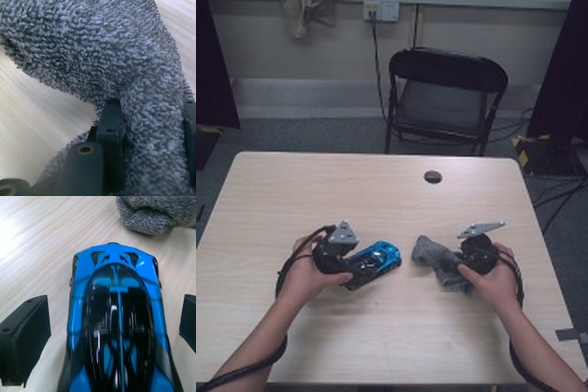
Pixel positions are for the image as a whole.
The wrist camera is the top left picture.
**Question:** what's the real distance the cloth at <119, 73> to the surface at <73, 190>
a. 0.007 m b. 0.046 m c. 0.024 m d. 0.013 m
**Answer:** b

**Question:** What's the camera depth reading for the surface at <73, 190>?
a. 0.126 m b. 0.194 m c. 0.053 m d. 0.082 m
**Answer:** c

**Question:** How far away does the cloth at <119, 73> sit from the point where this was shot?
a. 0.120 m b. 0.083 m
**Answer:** b

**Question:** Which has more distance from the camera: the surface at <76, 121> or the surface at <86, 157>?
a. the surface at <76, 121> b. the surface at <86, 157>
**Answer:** a

